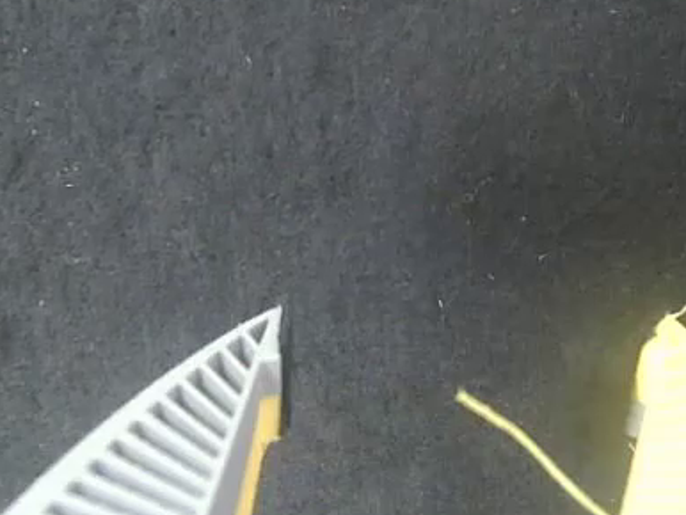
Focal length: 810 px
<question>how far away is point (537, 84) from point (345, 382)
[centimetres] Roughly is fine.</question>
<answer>9cm</answer>
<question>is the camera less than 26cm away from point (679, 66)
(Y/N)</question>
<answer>Y</answer>
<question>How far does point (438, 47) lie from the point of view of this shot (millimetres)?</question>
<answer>193mm</answer>
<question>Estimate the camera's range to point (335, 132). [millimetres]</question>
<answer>194mm</answer>
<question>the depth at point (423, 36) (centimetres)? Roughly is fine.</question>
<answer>19cm</answer>
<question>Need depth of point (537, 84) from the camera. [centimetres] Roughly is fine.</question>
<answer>19cm</answer>
